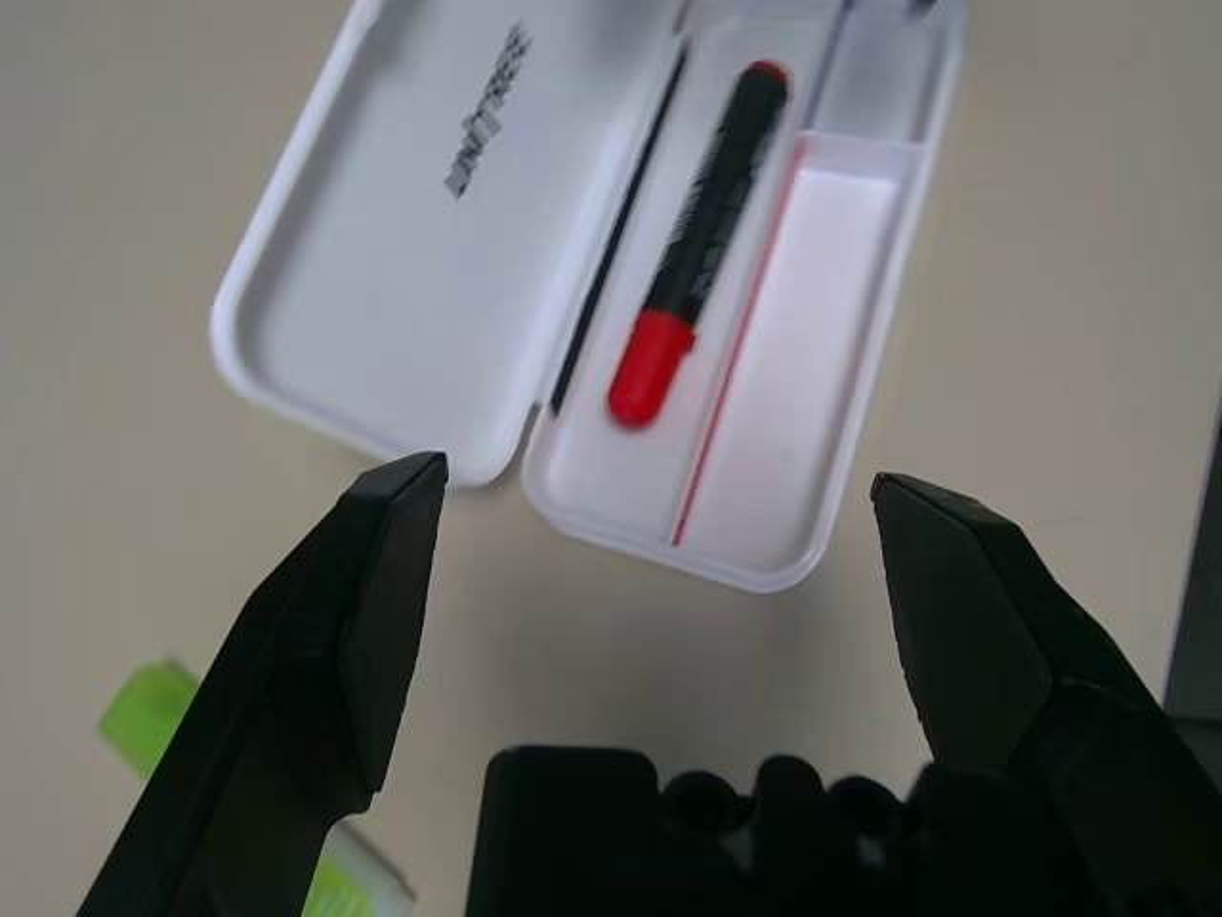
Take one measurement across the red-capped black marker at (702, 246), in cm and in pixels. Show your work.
Real span ≈ 1.7 cm
Edge pixels: (670, 234), (724, 255)
Span in the image = sqrt((724 - 670)^2 + (255 - 234)^2) = 58 px
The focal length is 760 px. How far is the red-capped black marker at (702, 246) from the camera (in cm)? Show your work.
Distance from the camera = focal length * real span / span in the image = 760 * 1.7 / 58 = 22.3 cm
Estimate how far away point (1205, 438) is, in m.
0.187
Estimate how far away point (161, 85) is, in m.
0.298
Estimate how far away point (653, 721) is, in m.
0.193
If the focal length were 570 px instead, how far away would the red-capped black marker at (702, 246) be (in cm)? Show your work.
Distance from the camera = focal length * real span / span in the image = 570 * 1.7 / 58 = 16.7 cm
